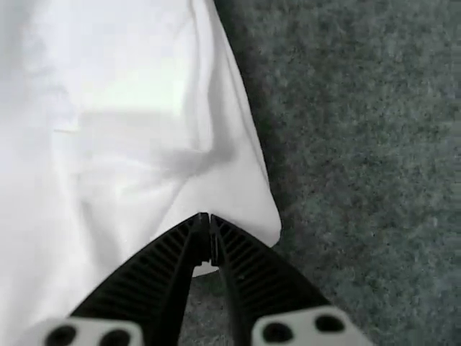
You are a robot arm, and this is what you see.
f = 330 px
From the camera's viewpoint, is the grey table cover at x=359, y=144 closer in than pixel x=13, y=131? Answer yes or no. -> no
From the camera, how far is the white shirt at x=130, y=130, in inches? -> 5.7in
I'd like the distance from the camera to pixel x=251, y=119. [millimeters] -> 151mm
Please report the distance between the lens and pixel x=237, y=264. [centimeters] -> 9.9cm
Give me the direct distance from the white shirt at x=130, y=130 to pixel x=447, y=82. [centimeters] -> 16.2cm
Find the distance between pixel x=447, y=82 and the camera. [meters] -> 0.170m
